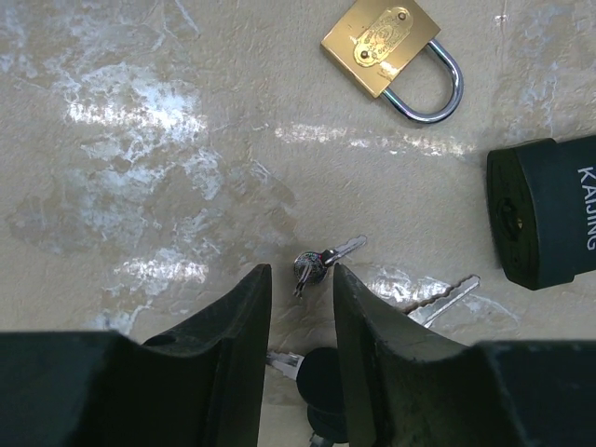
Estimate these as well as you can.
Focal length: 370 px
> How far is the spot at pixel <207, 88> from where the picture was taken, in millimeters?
153 mm.
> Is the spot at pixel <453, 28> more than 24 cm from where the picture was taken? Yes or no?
No.
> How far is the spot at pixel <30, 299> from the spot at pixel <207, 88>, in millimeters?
125 mm.
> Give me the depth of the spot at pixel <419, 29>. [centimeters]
14.0 cm.
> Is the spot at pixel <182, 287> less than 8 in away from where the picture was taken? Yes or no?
Yes.
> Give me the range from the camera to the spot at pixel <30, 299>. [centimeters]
16.6 cm.
